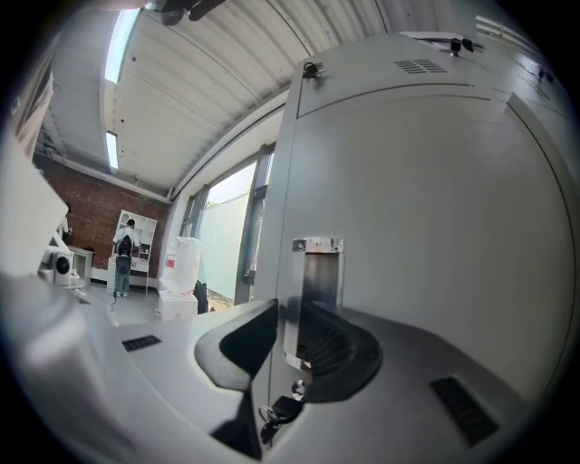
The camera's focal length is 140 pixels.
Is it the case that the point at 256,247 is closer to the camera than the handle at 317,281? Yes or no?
no

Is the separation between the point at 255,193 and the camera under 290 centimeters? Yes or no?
yes

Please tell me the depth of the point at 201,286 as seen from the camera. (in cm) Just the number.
144.8

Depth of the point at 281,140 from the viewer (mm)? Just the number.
165

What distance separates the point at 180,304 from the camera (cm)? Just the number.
77.4

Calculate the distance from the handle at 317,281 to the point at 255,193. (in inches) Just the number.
54.4

